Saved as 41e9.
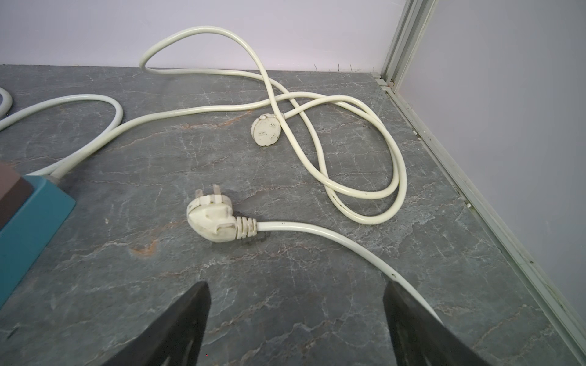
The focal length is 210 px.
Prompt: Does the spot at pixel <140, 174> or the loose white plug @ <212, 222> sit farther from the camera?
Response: spot at pixel <140, 174>

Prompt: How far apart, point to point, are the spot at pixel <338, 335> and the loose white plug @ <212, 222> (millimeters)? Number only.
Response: 116

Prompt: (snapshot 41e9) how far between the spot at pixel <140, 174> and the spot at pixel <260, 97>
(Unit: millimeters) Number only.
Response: 188

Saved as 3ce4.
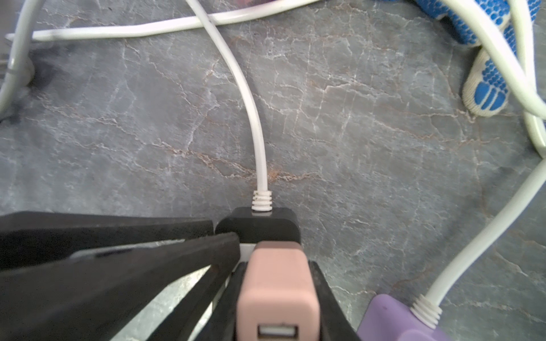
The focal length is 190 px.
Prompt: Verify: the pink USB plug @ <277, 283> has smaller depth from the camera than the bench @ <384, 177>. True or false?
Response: True

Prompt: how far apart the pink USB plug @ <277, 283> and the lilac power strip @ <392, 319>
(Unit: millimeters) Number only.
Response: 91

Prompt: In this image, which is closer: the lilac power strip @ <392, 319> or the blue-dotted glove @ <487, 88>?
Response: lilac power strip

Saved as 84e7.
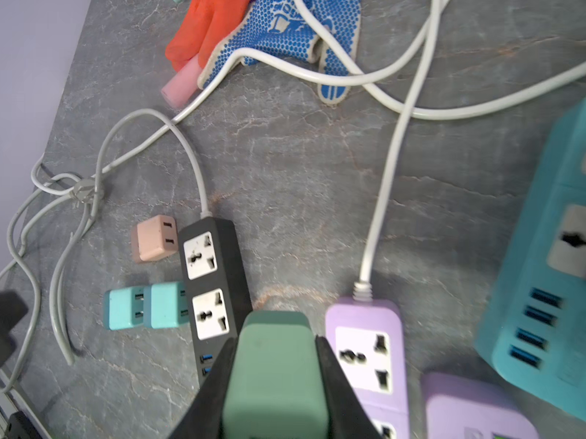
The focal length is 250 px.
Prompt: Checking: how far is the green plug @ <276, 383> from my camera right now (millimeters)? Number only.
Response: 67

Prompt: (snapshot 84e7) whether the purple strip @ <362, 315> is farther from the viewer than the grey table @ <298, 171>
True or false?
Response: False

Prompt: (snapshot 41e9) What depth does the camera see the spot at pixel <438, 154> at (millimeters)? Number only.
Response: 328

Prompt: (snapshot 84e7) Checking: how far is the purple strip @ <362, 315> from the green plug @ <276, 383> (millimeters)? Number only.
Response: 119

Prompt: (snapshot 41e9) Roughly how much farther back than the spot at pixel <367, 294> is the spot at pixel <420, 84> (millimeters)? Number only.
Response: 215

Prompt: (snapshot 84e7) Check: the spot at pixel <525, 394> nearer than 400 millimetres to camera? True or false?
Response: True

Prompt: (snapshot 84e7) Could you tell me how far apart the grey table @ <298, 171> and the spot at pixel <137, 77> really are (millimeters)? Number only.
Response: 304

